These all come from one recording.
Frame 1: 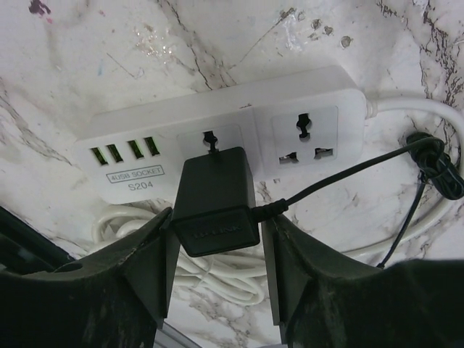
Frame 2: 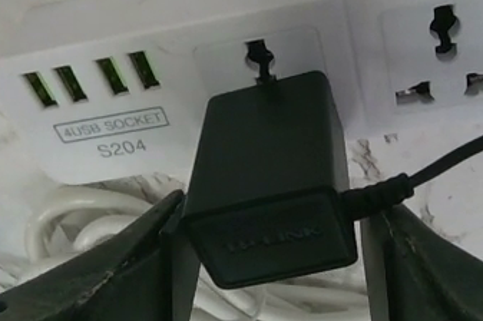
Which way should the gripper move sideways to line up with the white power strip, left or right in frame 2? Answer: left
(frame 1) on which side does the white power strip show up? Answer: left
